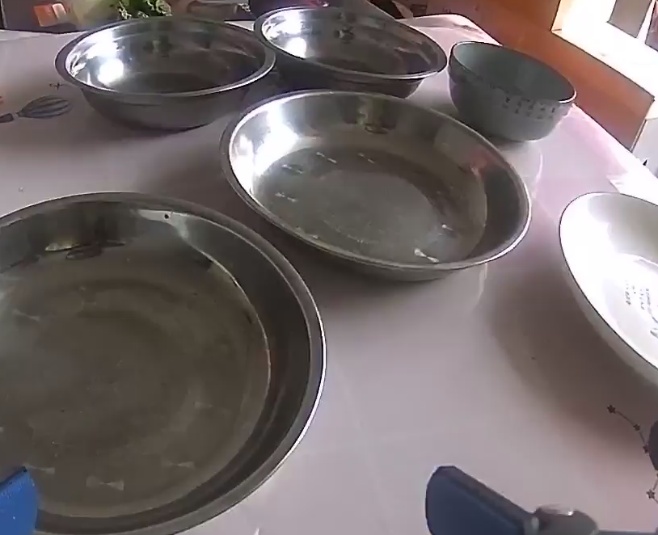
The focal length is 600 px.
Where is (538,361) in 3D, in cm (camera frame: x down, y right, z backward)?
(5.0, 11.9, -32.2)

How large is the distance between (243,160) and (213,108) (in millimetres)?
71

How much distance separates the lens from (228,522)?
22.6cm

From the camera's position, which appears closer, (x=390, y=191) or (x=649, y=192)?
(x=390, y=191)

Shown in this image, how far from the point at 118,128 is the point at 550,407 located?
35.1 centimetres

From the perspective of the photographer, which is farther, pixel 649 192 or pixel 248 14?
pixel 248 14

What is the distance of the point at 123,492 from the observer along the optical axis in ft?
0.733

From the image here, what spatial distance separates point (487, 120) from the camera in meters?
0.484

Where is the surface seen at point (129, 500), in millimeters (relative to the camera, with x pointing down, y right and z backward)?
(94, -79, -220)

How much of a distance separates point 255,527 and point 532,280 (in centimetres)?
23.7

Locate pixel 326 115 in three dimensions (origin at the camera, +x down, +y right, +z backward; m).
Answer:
(-0.111, 0.000, -0.431)

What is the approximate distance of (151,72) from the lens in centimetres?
47.5

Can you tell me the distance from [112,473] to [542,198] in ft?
1.193

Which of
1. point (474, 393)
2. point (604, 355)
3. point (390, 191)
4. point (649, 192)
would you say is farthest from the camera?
point (649, 192)

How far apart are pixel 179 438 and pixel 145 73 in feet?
1.112

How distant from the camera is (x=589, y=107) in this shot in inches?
42.32

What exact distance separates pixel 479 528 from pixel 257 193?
28.1 cm

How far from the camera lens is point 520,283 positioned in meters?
0.367

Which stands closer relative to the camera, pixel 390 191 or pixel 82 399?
pixel 82 399

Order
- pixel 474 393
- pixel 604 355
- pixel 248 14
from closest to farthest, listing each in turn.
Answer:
pixel 474 393, pixel 604 355, pixel 248 14

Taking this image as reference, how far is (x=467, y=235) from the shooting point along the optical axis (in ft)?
1.261

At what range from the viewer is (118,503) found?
0.717 feet

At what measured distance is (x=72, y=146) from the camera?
0.403 m
